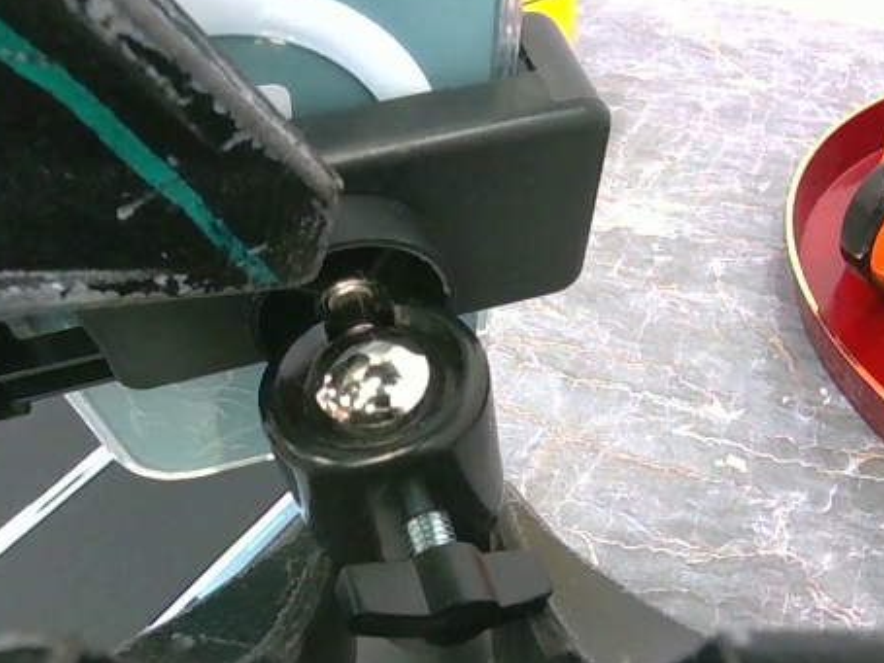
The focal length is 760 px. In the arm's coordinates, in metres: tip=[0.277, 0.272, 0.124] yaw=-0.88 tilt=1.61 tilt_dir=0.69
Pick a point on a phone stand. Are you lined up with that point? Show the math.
Phone stand: pixel (374, 382)
Spot straight below the gripper: (427, 498)
Error right in the picture: about 0.000 m
Error up in the picture: about -0.026 m (measured parallel to the ground, though from here the point appears above the landing spot)
Picture right, in the arm's axes = (cos(yaw), sin(yaw)) = (cos(-0.88), sin(-0.88)) = (0.637, -0.771)
Picture up, in the arm's axes = (-sin(yaw), cos(yaw)) = (0.771, 0.637)
Move = error right * picture right + error up * picture up = 0.000 * (0.637, -0.771) + (-0.026) * (0.771, 0.637) = (-0.020, -0.017) m
New position = tip + move = (0.277, 0.272) + (-0.020, -0.017) = (0.257, 0.255) m
Distance to move = sqrt((-0.020)^2 + (-0.017)^2) = 0.026 m
Lined up (within 0.02 m)? 0.026 >= 0.02, so no
